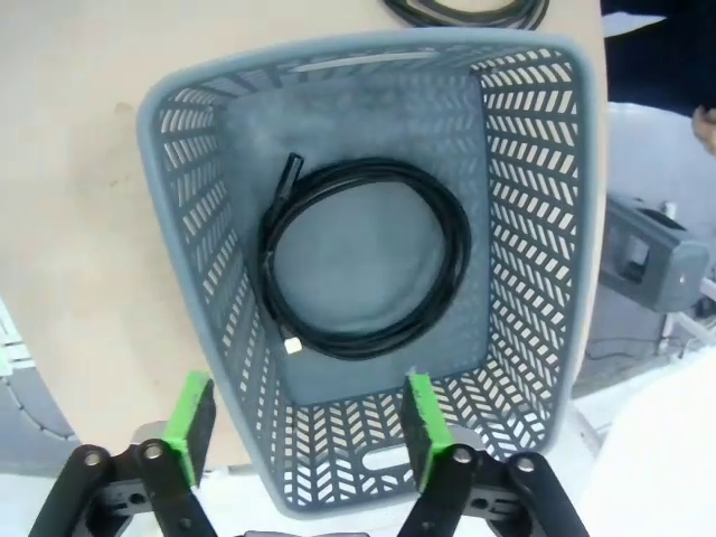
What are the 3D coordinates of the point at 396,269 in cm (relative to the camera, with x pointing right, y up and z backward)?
(3.1, 0.7, -33.3)

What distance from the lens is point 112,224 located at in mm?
282

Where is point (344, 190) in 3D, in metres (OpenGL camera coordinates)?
(-0.011, 0.065, -0.298)

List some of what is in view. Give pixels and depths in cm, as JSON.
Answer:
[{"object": "basket", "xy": [365, 260], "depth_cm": 32.5}]

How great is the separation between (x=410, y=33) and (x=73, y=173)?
0.888 ft

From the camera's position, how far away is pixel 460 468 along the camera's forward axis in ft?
0.288

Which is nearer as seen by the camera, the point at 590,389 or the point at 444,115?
the point at 444,115

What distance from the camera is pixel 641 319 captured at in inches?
61.87

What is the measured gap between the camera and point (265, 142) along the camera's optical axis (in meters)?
0.274

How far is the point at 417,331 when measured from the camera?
34.9cm

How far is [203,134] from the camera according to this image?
0.229 meters

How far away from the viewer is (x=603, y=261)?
1.368m

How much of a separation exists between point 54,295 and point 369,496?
32.1 cm

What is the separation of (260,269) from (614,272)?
1.554 metres

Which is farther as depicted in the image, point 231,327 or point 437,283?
point 437,283

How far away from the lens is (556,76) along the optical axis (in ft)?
0.624

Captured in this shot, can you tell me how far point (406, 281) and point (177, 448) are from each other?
263 mm

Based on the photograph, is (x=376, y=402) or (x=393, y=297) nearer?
(x=393, y=297)
